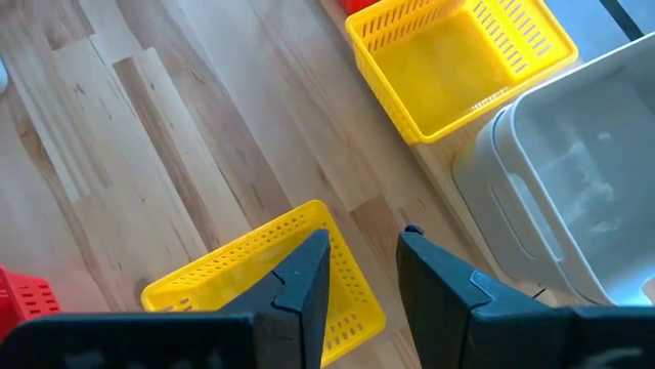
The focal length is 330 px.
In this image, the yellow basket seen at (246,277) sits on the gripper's left.
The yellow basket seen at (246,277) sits 30.4 centimetres from the camera.
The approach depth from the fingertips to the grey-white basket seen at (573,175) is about 20.1 centimetres.
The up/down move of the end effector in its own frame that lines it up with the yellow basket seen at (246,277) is 12.9 centimetres down.
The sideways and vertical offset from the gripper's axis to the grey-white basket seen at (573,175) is 21.6 centimetres to the right and 4.5 centimetres down.
